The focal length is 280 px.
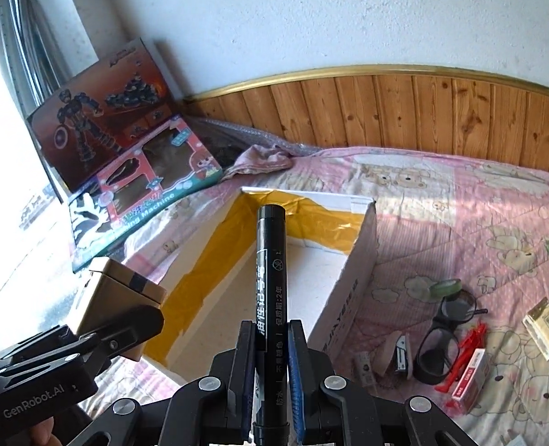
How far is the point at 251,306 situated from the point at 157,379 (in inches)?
7.59

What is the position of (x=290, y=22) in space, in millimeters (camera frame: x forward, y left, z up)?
(544, -40, 482)

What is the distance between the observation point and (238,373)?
0.080 m

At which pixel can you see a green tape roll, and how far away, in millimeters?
[446, 286], 315 millimeters

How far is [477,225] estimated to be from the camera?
0.411 meters

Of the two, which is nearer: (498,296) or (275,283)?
(275,283)

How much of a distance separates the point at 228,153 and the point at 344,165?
0.353 meters

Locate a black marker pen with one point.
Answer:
(270, 274)

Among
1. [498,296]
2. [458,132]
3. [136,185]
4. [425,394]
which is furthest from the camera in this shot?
[136,185]

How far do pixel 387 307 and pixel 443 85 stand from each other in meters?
0.489

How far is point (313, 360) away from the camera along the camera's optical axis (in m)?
0.089

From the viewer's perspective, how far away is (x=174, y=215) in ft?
2.038

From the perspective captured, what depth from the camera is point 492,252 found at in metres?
0.358

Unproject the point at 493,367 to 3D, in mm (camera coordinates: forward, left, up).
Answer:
(231, -276, -167)

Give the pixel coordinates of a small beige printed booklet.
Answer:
[546,328]

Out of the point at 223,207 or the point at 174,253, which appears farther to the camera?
the point at 174,253

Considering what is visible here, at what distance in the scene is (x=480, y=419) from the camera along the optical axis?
7.51 inches

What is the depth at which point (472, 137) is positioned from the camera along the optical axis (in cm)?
51.0

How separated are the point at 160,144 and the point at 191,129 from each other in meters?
0.101

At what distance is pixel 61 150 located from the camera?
2.190 ft
